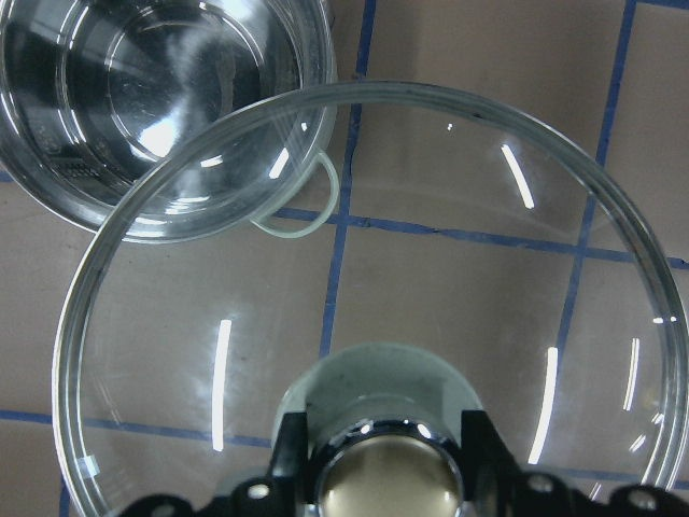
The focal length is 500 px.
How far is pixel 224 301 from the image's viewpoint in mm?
487

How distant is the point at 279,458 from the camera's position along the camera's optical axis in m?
0.13

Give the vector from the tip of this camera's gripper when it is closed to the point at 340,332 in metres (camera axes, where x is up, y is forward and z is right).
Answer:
(-0.014, 0.338, -0.017)

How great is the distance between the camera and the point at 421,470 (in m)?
0.13

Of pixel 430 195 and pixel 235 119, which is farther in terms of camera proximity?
pixel 430 195

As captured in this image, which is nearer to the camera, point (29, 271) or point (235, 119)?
point (235, 119)

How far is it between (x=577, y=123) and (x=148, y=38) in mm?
388

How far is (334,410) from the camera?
14.7 cm

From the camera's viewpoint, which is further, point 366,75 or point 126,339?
point 126,339

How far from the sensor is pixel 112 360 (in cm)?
49.1

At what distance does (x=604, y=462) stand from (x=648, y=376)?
0.341 ft

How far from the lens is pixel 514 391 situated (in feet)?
1.69

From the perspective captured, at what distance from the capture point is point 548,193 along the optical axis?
0.48 metres

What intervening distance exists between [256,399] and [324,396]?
378 millimetres

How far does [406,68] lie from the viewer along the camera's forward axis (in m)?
0.45

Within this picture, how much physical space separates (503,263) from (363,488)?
1.297 ft

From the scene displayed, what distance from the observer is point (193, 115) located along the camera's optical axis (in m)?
0.43

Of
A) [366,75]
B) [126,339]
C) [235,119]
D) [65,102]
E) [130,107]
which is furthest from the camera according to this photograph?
[126,339]

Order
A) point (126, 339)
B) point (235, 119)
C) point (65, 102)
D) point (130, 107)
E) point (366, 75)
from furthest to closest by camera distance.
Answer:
point (126, 339) > point (366, 75) > point (130, 107) > point (65, 102) > point (235, 119)

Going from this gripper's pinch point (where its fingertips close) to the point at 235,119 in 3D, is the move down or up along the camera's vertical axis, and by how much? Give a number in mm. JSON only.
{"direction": "up", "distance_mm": 109}

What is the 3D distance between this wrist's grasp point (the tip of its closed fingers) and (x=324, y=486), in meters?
0.04

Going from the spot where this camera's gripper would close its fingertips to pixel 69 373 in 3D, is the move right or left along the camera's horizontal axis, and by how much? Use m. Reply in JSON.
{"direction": "left", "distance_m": 0.114}

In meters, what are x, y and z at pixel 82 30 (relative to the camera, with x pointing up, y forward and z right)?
(0.180, 0.389, -0.206)

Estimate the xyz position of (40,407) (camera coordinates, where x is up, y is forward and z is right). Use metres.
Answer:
(-0.146, 0.495, -0.304)

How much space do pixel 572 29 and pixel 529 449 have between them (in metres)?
0.42

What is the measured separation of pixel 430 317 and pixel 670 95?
0.31 metres

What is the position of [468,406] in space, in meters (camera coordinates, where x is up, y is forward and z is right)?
(-0.045, 0.154, 0.038)
